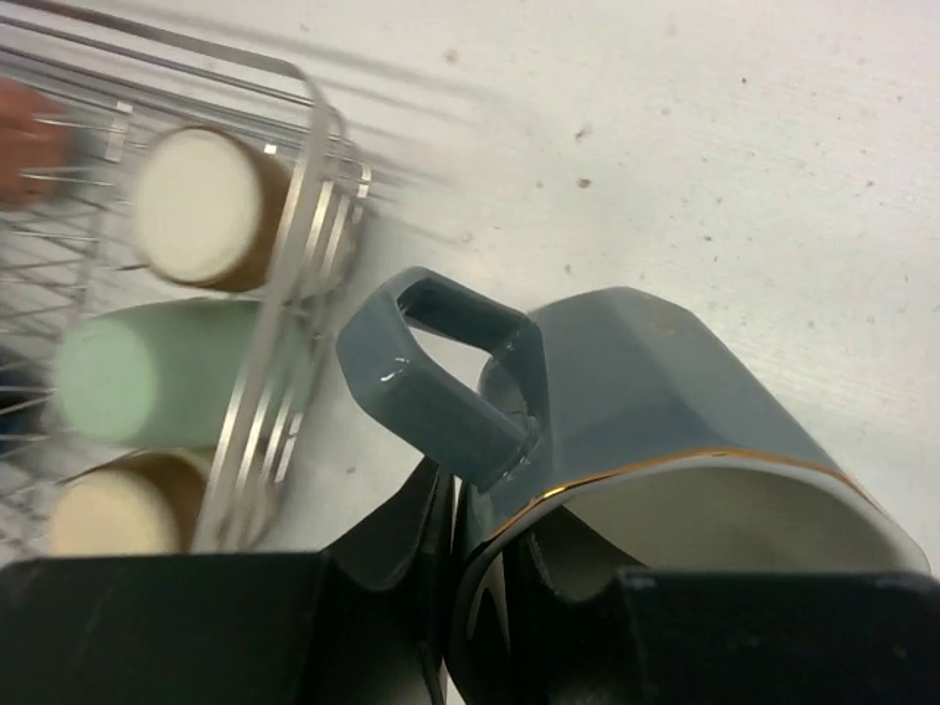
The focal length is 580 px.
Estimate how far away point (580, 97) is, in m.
0.31
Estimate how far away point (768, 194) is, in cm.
28.8
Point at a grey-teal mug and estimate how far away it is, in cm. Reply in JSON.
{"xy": [611, 411], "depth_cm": 9.8}
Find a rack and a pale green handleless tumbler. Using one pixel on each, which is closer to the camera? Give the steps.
Rack: at (69, 265), depth ~ 39.5 cm
Pale green handleless tumbler: at (144, 373), depth ~ 22.5 cm
Depths: 22.5 < 39.5
Closer: pale green handleless tumbler
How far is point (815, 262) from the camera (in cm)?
28.4
